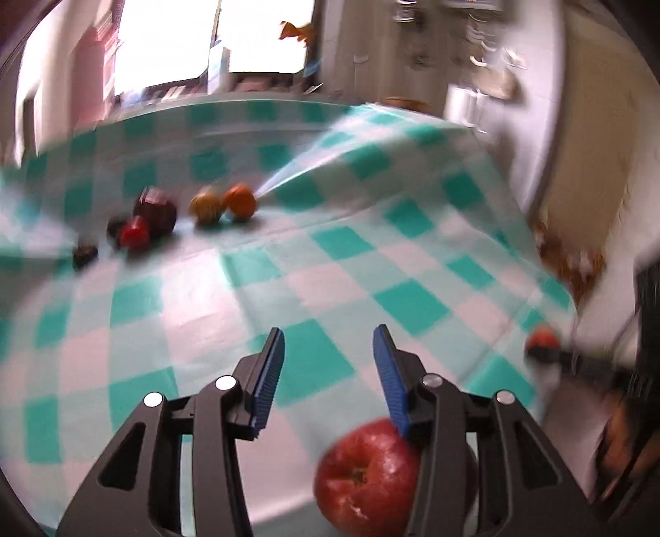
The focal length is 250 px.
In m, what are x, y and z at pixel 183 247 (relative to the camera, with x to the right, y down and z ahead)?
(-0.163, -0.026, 0.253)

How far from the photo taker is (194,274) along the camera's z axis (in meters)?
0.22

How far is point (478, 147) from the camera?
0.33m

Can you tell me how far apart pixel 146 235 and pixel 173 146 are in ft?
0.57

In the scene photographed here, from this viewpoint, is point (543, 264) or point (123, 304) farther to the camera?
point (543, 264)

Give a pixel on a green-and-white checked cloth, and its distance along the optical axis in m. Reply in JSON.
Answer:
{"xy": [330, 269], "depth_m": 0.246}

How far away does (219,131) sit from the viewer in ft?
1.14

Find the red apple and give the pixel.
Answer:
(371,475)

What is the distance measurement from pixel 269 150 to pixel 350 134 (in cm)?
14.4

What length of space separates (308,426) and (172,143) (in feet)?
1.36

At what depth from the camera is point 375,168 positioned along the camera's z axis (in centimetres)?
34.3

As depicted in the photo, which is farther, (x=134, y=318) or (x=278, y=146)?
(x=278, y=146)

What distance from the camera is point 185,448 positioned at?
0.10 m

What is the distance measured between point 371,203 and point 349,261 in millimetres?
127

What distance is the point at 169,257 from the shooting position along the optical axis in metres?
0.24

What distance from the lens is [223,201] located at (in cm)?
29.7

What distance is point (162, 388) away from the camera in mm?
125

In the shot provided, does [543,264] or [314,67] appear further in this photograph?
[314,67]

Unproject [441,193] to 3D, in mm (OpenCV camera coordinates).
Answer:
(172, -117, 343)
